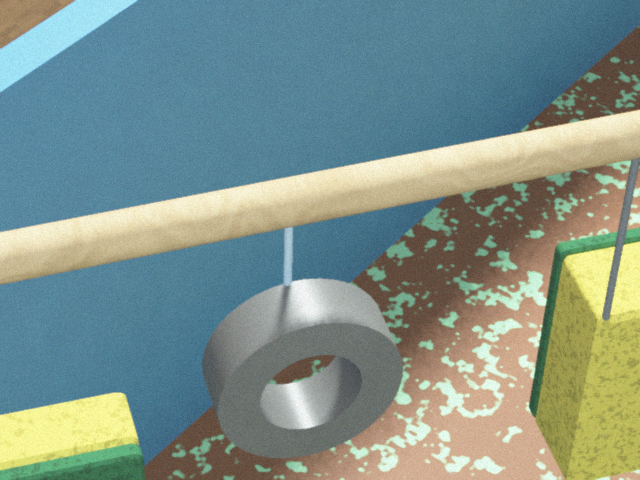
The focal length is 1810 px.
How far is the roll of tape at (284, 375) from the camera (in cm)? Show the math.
Physical span ~ 5.6 cm
Opposite edges: (214, 407), (387, 329)
Span in pixels = sqrt((387 - 214)**2 + (407 - 329)**2) = 190 px
Depth = focal length * physical span / span in pixels = 1810 * 5.6 / 190 = 53.3 cm
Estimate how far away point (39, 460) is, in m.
0.526
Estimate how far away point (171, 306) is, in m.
0.917
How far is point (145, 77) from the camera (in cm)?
80.6
